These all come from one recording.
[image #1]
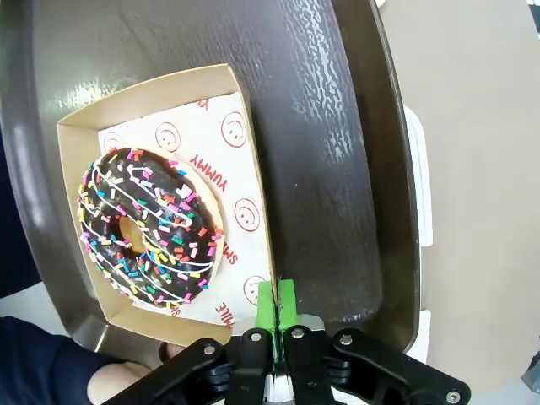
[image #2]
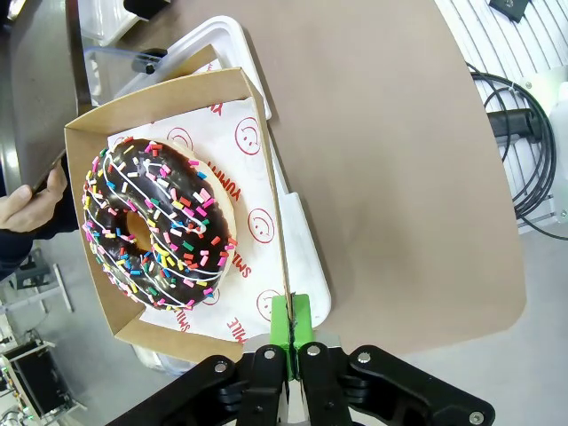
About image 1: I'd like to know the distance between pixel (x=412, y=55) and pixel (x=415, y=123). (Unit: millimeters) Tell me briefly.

My estimate is 94 millimeters.

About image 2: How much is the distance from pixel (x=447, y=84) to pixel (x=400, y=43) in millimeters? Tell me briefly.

About 74 millimeters.

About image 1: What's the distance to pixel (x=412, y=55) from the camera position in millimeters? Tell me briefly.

About 320 millimeters.

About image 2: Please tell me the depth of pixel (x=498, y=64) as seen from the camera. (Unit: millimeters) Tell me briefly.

Somewhere near 390 millimeters.

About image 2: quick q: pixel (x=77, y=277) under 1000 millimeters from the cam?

no

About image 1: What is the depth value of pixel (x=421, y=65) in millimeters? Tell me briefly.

I'd say 320 millimeters.

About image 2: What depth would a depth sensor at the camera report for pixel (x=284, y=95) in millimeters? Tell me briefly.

Roughly 399 millimeters.

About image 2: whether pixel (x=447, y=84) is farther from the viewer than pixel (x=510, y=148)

no

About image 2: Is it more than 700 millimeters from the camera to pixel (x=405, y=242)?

no

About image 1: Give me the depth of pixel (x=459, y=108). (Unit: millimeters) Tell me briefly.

The camera is 321 millimeters from pixel (x=459, y=108).

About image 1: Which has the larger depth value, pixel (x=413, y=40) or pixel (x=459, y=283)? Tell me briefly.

Pixel (x=459, y=283) is farther.

